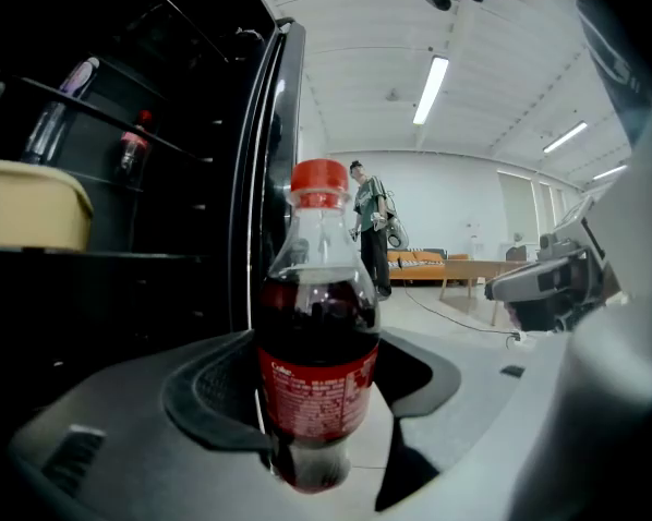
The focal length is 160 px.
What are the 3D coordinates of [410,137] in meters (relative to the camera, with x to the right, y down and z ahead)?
(1.757, -2.460, 2.657)

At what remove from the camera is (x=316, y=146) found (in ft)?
8.297

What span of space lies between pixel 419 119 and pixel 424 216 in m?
1.719

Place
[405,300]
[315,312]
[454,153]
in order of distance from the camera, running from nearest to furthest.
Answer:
[315,312] < [405,300] < [454,153]

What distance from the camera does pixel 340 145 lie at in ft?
9.963

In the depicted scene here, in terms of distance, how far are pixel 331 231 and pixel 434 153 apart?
13.746ft

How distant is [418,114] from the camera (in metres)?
1.690

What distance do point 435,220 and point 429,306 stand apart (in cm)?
218.0

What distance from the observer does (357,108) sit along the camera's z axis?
2056 millimetres

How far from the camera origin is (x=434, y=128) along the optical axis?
2.243m

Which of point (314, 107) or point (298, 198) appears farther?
point (314, 107)

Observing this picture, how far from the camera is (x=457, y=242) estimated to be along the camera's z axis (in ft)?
8.968

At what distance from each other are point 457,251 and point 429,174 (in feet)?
5.304

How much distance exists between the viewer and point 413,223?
292.7cm

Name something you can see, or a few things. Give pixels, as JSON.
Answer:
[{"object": "red label", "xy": [318, 385]}]

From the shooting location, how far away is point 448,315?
1151mm

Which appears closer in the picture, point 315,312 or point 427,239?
point 315,312

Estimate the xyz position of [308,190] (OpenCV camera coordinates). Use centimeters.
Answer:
(-1.1, -4.4, 9.6)
